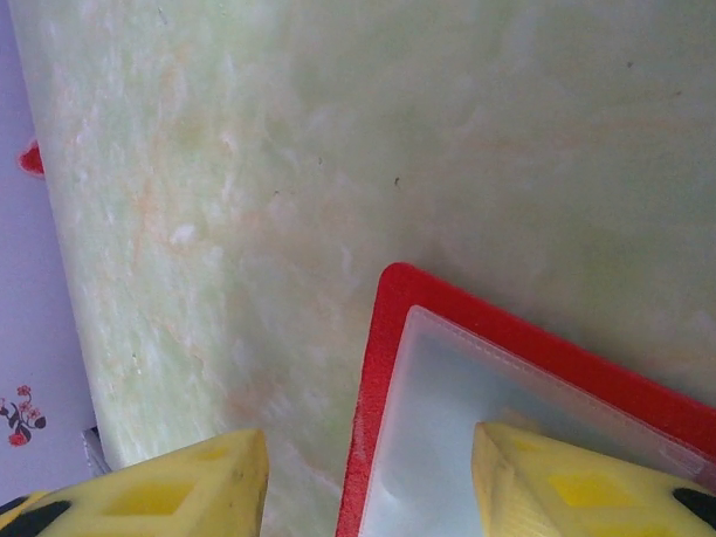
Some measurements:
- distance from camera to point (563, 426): 8.5 cm
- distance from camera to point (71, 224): 37.3 cm
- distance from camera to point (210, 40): 15.6 cm
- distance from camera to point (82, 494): 6.6 cm
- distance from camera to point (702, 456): 6.9 cm
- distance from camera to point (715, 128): 6.3 cm
